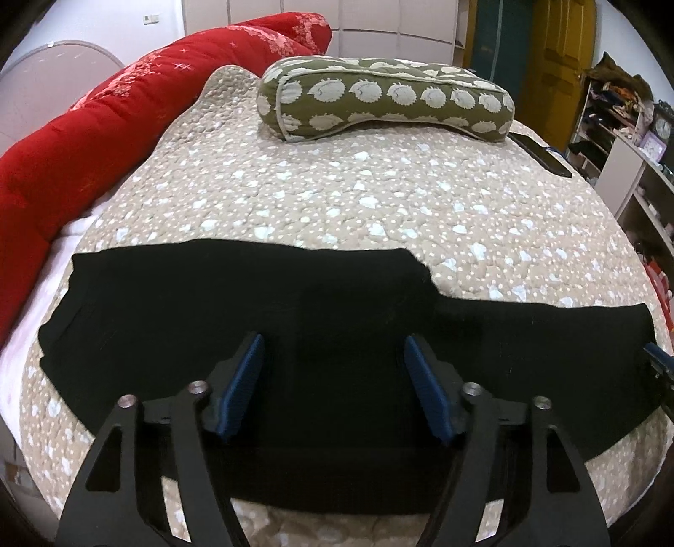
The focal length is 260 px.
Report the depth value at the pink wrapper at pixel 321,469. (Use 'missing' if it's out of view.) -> missing
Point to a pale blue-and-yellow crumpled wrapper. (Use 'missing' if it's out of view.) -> missing
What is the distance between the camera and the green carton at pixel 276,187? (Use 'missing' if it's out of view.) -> missing
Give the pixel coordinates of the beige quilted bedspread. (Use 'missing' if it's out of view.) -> 337,194
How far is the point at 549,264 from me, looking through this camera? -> Approximately 17.9 centimetres.
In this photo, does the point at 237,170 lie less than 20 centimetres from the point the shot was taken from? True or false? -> False.
